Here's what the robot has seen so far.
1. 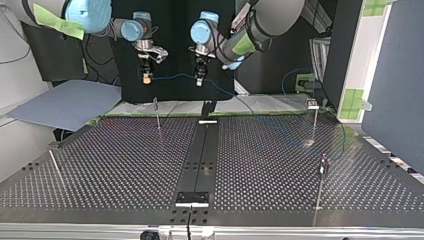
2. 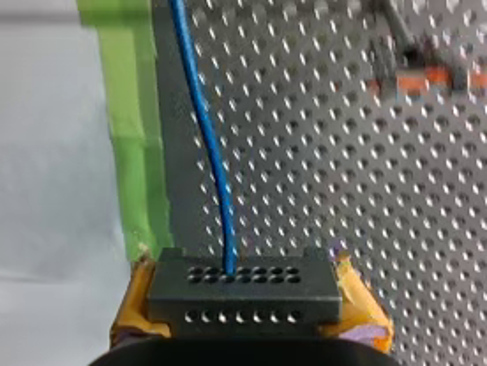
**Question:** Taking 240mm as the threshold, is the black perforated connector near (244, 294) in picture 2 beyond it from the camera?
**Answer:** No

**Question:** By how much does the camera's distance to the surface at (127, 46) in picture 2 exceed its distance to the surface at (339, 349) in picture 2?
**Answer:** The surface at (127, 46) in picture 2 sits deeper in the scene than the surface at (339, 349) in picture 2, by 293mm.

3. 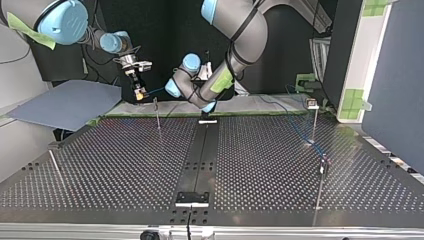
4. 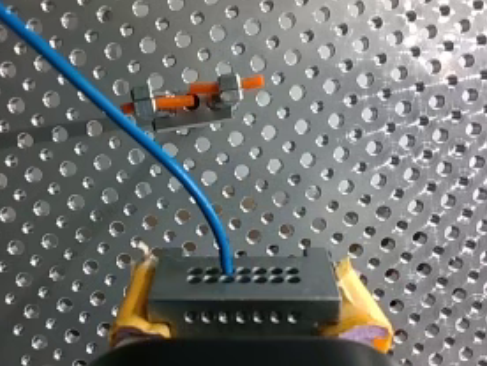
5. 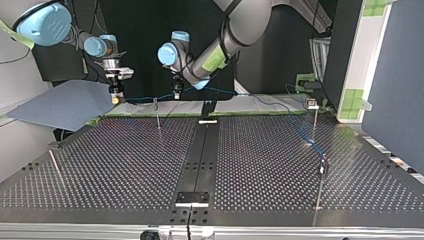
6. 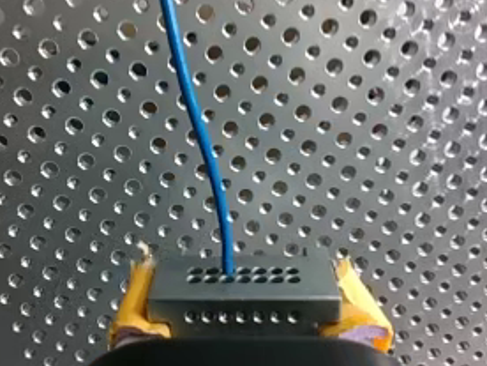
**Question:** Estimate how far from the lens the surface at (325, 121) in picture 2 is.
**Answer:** The surface at (325, 121) in picture 2 appears at a camera distance of 378mm.

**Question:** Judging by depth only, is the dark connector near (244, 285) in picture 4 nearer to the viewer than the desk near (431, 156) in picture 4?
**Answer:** Yes

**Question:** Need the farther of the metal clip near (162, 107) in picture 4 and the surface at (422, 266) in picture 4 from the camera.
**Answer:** Seen from the camera, of the metal clip near (162, 107) in picture 4 and the surface at (422, 266) in picture 4 the further one is the surface at (422, 266) in picture 4.

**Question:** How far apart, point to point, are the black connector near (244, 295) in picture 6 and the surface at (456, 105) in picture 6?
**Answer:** Taking depth into account, the black connector near (244, 295) in picture 6 and the surface at (456, 105) in picture 6 are 229mm apart.

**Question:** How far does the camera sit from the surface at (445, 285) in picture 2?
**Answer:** From where the picture was taken, the surface at (445, 285) in picture 2 is about 431mm away.

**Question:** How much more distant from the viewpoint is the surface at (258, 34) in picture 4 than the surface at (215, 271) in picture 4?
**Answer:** Behind the surface at (215, 271) in picture 4, at a greater camera distance, sits the surface at (258, 34) in picture 4, by 186mm.

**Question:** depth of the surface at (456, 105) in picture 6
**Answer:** From the lens, the surface at (456, 105) in picture 6 is about 298mm away.

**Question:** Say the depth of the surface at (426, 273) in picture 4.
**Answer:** From the lens, the surface at (426, 273) in picture 4 is about 335mm away.

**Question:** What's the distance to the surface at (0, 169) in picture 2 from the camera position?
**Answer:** Looking through the camera, the surface at (0, 169) in picture 2 is about 448mm away.

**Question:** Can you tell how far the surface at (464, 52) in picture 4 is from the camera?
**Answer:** From where the picture was taken, the surface at (464, 52) in picture 4 is about 318mm away.

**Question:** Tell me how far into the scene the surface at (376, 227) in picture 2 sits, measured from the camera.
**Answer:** Looking through the camera, the surface at (376, 227) in picture 2 is about 411mm away.

